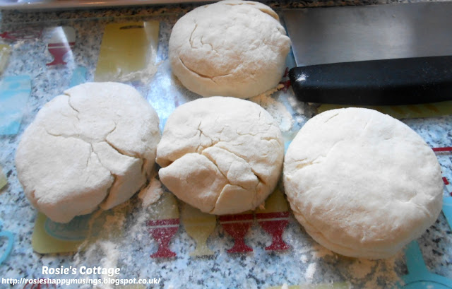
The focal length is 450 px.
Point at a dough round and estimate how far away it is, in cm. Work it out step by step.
Position in the image: (362, 181)
Endpoints: (292, 143), (434, 221)
Span in pixels = sqrt((434 - 292)**2 + (221 - 143)**2) = 162 px
Actual span ~ 11.0 cm
Depth = focal length * actual span / span in pixels = 450 * 11.0 / 162 = 30.6 cm
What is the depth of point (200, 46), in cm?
37.1
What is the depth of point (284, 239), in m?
0.324
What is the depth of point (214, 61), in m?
0.364
